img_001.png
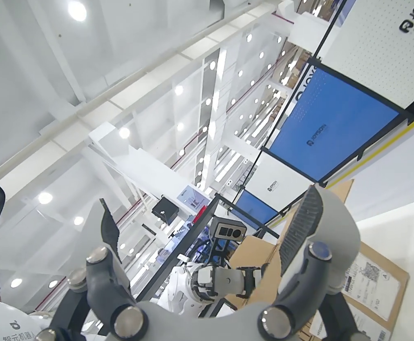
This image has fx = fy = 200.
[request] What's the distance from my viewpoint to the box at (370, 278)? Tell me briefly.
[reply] Depth: 31.8 centimeters.
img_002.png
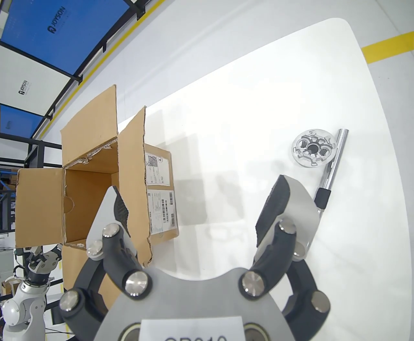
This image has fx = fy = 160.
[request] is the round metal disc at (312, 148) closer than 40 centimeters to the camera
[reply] Yes.
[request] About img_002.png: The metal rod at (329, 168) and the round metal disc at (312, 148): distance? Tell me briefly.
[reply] roughly 6.3 centimeters
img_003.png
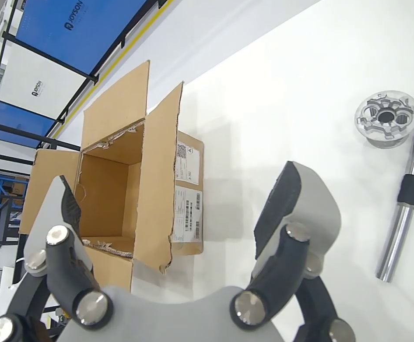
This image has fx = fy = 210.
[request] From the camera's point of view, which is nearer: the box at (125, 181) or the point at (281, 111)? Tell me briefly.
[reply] That's the point at (281, 111).
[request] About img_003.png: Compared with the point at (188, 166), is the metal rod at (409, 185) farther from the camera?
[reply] No.
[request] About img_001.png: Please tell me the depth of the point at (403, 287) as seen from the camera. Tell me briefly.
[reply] Estimated at 30.8 centimeters.
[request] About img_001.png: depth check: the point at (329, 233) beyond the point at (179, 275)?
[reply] No.
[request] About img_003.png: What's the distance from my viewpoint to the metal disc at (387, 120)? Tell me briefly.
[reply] 23.8 centimeters, roughly.
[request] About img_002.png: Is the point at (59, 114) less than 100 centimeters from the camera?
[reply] No.
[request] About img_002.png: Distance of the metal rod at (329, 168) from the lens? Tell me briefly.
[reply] I'd say 25.7 centimeters.
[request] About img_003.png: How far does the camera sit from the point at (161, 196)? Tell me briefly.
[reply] That's 26.1 centimeters.
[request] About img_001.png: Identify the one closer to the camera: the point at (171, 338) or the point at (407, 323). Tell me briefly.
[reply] The point at (171, 338), it seems.
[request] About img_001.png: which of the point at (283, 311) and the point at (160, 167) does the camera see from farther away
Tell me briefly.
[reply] The farther one is the point at (160, 167).
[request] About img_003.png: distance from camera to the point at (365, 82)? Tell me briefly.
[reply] It's about 30.4 centimeters away.
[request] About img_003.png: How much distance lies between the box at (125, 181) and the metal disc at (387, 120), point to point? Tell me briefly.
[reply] 56.7 centimeters or so.
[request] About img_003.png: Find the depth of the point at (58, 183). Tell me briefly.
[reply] It's roughly 9.9 centimeters from the lens.
